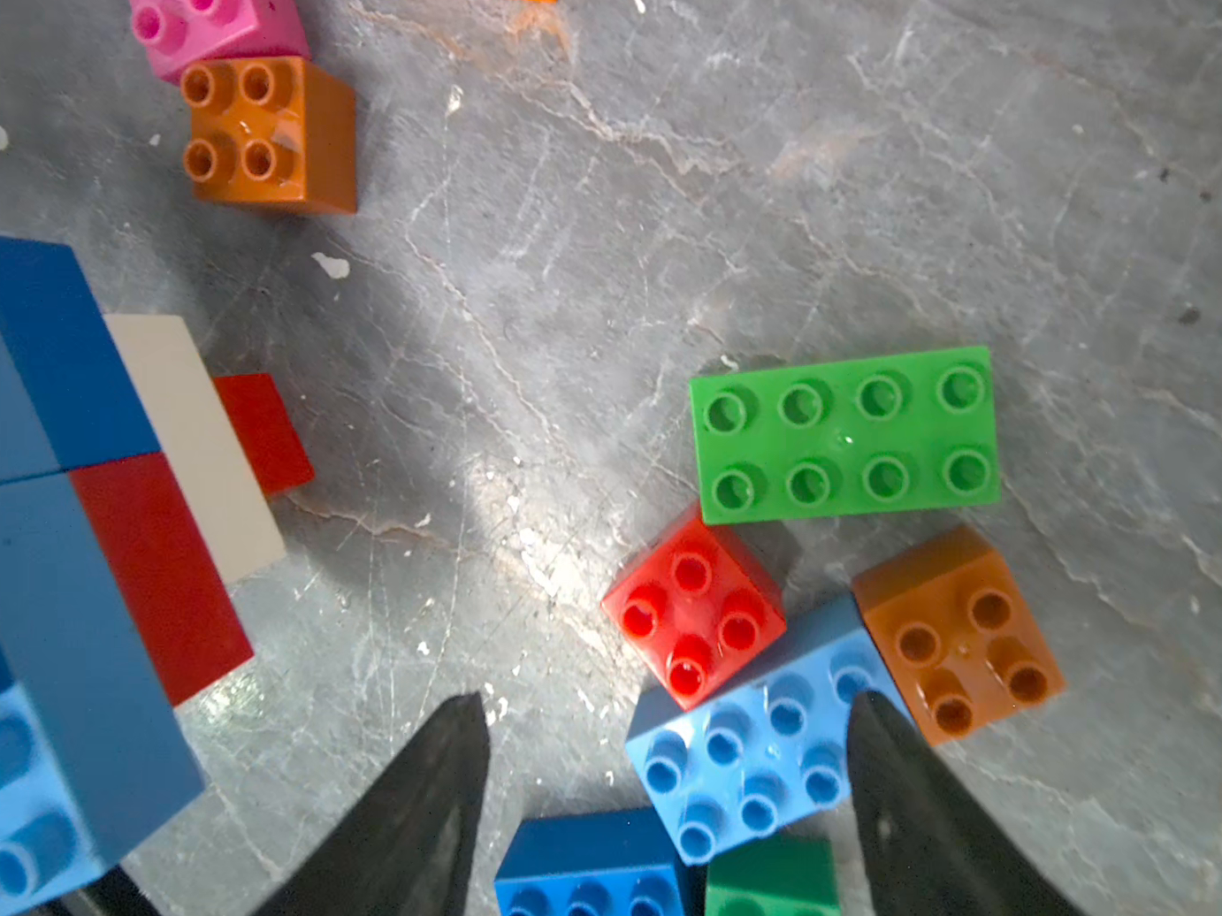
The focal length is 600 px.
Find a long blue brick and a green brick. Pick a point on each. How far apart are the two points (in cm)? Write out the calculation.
Long blue brick: pixel (742, 764), depth ≈ 13.7 cm
Green brick: pixel (871, 436), depth ≈ 12.8 cm
Offset in the image plane ≈ 7.6 cm
Depth offset = 13.7 − 12.8 = 0.9 cm
Total distance = √(offset in the image plane² + depth offset²) = √(7.6² + 0.9²) = 7.7 cm
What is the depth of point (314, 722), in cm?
17.8
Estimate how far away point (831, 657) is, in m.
0.133
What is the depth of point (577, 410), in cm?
15.8
